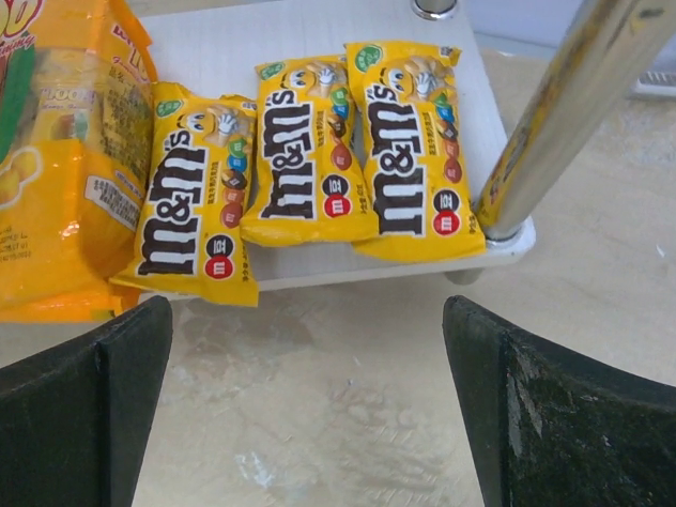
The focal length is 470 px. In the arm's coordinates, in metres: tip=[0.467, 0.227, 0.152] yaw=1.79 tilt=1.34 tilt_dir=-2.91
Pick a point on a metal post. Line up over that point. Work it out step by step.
Metal post: pixel (626, 25)
Spot straight below the gripper: (326, 384)
Error right in the picture ~ 0.087 m
Error up in the picture ~ 0.055 m
Picture right, in the arm's axes = (cos(yaw), sin(yaw)) = (cos(1.79), sin(1.79)) = (-0.217, 0.976)
Picture up, in the arm's axes = (-sin(yaw), cos(yaw)) = (-0.976, -0.217)
Move = error right * picture right + error up * picture up = 0.087 * (-0.217, 0.976) + 0.055 * (-0.976, -0.217) = (-0.073, 0.073) m
New position = tip + move = (0.467, 0.227) + (-0.073, 0.073) = (0.394, 0.300) m
Length of the move = sqrt((-0.073)**2 + 0.073**2) = 0.103 m
Lined up before the move (within 0.02 m)? 0.103 >= 0.02, so no
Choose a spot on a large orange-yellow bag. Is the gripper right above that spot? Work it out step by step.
Large orange-yellow bag: pixel (2, 103)
Spot straight below the gripper: (326, 384)
Error right in the picture ~ -0.141 m
Error up in the picture ~ 0.103 m
Picture right, in the arm's axes = (cos(yaw), sin(yaw)) = (cos(1.79), sin(1.79)) = (-0.217, 0.976)
Picture up, in the arm's axes = (-sin(yaw), cos(yaw)) = (-0.976, -0.217)
Move = error right * picture right + error up * picture up = -0.141 * (-0.217, 0.976) + 0.103 * (-0.976, -0.217) = (-0.070, -0.160) m
New position = tip + move = (0.467, 0.227) + (-0.070, -0.160) = (0.397, 0.067) m
Length of the move = sqrt((-0.070)**2 + (-0.160)**2) = 0.175 m
Lined up (within 0.02 m)? 0.175 >= 0.02, so no
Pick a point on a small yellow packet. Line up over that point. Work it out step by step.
Small yellow packet: pixel (399, 71)
Spot straight below the gripper: (326, 384)
Error right in the picture ~ 0.045 m
Error up in the picture ~ 0.142 m
Picture right, in the arm's axes = (cos(yaw), sin(yaw)) = (cos(1.79), sin(1.79)) = (-0.217, 0.976)
Picture up, in the arm's axes = (-sin(yaw), cos(yaw)) = (-0.976, -0.217)
Move = error right * picture right + error up * picture up = 0.045 * (-0.217, 0.976) + 0.142 * (-0.976, -0.217) = (-0.148, 0.013) m
New position = tip + move = (0.467, 0.227) + (-0.148, 0.013) = (0.319, 0.240) m
Length of the move = sqrt((-0.148)**2 + 0.013**2) = 0.149 m
Lined up before the move (within 0.02 m)? 0.149 >= 0.02, so no
